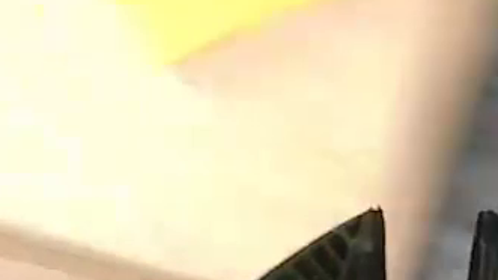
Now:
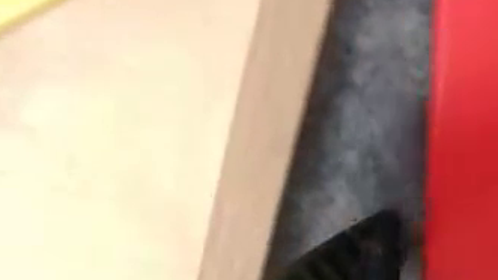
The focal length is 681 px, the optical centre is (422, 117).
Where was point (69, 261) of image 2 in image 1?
[241, 199]
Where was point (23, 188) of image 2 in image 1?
[217, 140]
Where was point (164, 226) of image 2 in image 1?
[317, 175]
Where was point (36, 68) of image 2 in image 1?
[244, 51]
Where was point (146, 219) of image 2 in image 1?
[304, 168]
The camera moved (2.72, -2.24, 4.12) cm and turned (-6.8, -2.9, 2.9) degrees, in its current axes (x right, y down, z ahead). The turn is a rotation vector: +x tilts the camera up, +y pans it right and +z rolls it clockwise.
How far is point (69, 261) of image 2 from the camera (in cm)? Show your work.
Match in image 1: (241, 199)
Lens distortion: small
Corrected for the turn = (241, 199) rotated by (6.8, 2.9, -2.9) degrees = (281, 125)
Shift in x = 281 − 69 = 212 px
Pixels from centre = 281 − 422 = -141 px
Depth = (focal length × move right − pixels from centre × move ahead) ÷ shift = (681 × 2.72 − (-141) × 4.12) ÷ 212 = (1852.32 − (-580.92)) ÷ 212 = 2433.24 ÷ 212 = 11.5 cm
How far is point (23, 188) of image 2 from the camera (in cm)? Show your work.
Match in image 1: (217, 140)
Lens distortion: small
Corrected for the turn = (217, 140) rotated by (6.8, 2.9, -2.9) degrees = (253, 69)
Shift in x = 253 − 23 = 230 px
Pixels from centre = 253 − 422 = -169 px
Depth = (focal length × move right − pixels from centre × move ahead) ÷ shift = (681 × 2.72 − (-169) × 4.12) ÷ 230 = (1852.32 − (-696.28)) ÷ 230 = 2548.6 ÷ 230 = 11.1 cm
